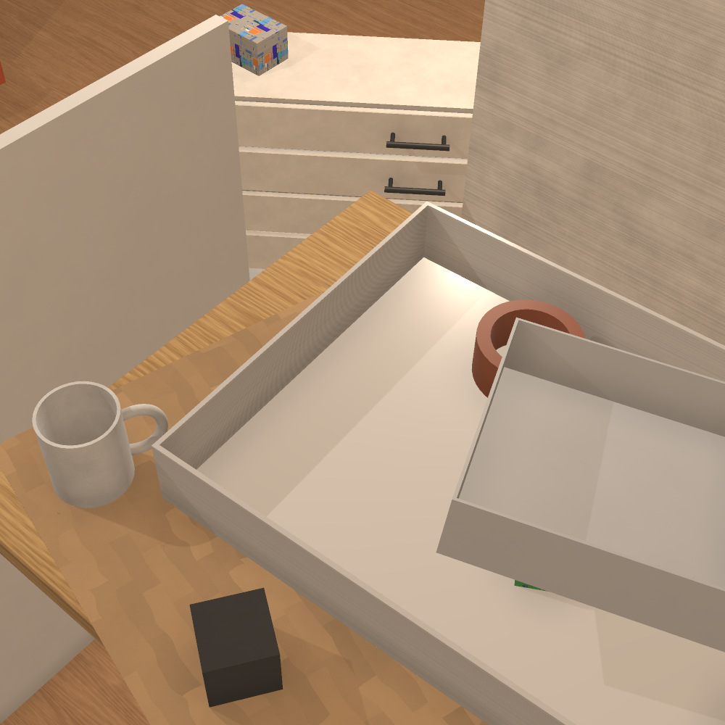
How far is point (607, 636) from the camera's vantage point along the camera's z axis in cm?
87.2

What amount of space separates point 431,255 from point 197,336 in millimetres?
263

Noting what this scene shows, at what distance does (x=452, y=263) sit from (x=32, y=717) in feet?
3.307

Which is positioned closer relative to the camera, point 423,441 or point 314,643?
point 314,643

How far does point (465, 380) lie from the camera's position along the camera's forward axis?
1051 millimetres

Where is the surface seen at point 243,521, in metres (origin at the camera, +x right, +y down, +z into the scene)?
(-0.096, 0.128, 0.878)

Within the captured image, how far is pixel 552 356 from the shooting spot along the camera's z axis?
3.181ft

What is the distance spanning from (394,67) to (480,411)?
108.1 centimetres

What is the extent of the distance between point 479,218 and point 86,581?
0.793 metres

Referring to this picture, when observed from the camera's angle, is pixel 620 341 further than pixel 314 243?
No

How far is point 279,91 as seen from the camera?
188.6cm

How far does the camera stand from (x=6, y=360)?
1254mm

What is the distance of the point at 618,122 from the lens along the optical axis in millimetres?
1235

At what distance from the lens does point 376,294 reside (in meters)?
1.114

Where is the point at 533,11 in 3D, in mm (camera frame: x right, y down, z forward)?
(193, -395, 1223)

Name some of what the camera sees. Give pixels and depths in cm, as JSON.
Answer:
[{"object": "cube", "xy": [237, 647], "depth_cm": 80.1}]

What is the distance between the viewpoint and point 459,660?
31.06 inches

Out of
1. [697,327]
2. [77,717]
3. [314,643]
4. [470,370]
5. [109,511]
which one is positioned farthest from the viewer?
[77,717]
